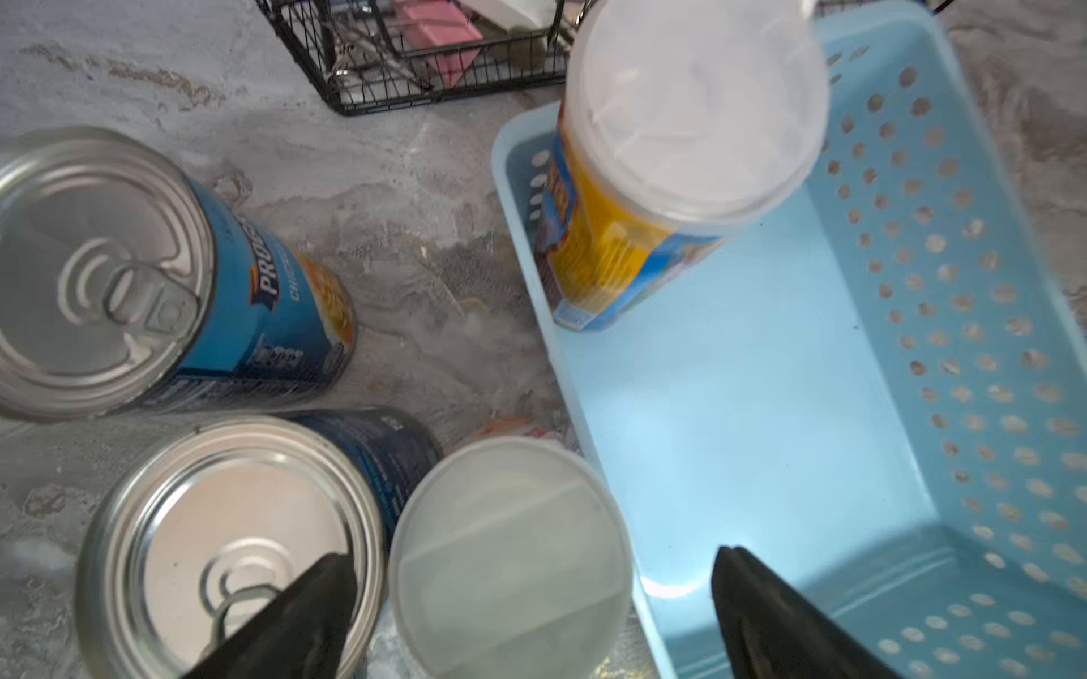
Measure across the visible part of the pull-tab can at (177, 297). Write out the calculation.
Real span ≈ 7.3 cm
Opposite edges: (177, 169), (177, 409)
Span in the image = 409 − 169 = 240 px
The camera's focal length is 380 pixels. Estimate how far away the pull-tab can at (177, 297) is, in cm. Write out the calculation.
Depth = focal length × real span ÷ span in the image = 380 × 7.3 ÷ 240 = 11.6 cm
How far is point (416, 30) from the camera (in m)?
0.213
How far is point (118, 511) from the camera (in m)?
0.105
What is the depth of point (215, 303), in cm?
11.8
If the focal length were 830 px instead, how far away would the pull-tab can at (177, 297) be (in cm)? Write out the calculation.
Depth = focal length × real span ÷ span in the image = 830 × 7.3 ÷ 240 = 25.2 cm
